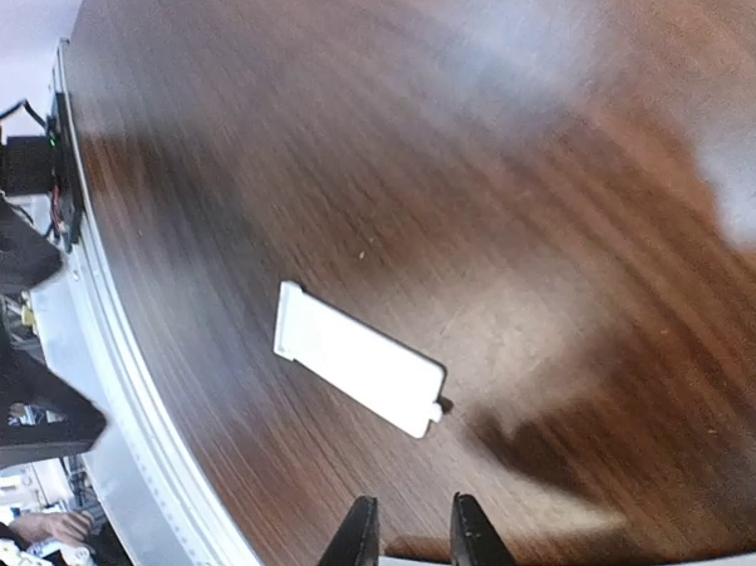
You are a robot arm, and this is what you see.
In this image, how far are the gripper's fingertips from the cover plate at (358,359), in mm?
50 mm
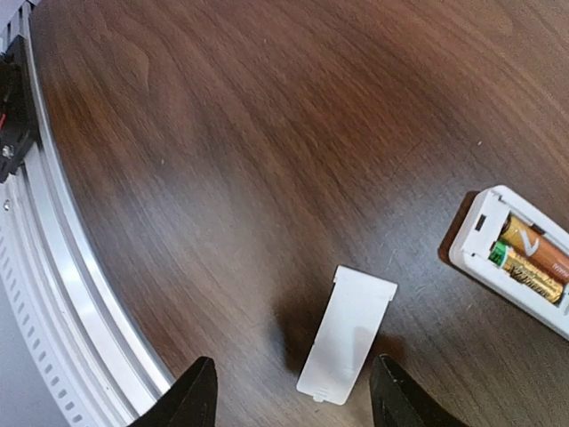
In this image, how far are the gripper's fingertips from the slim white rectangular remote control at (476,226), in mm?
86 mm
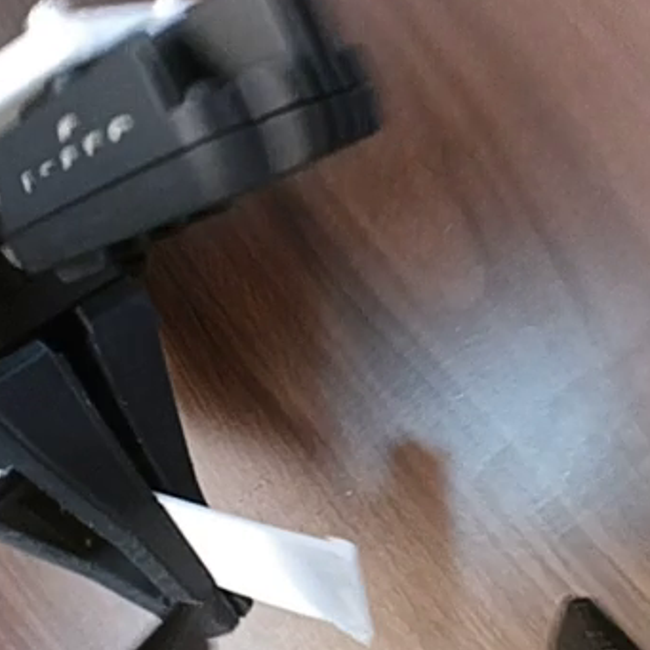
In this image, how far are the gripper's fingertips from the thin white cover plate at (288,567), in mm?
29 mm
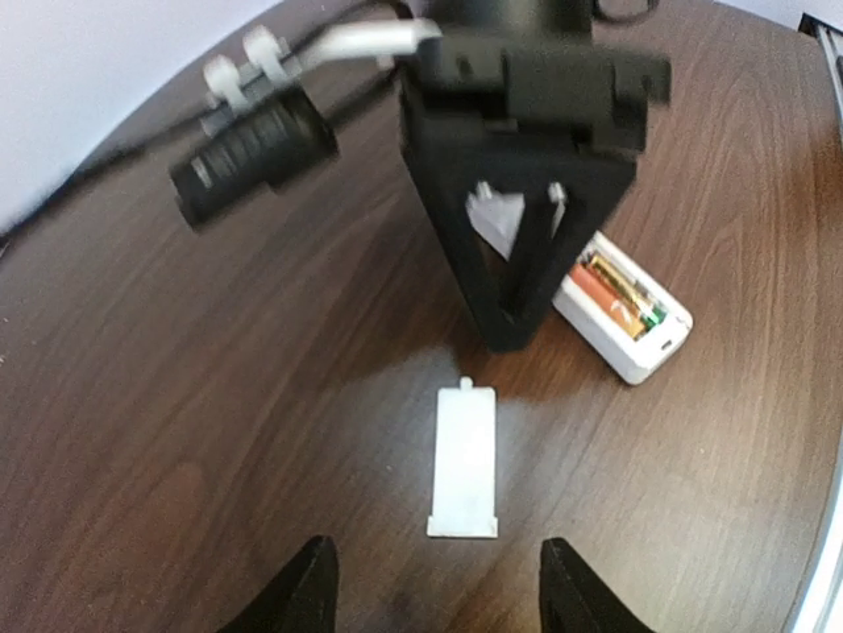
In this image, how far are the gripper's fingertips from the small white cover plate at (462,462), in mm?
80 mm
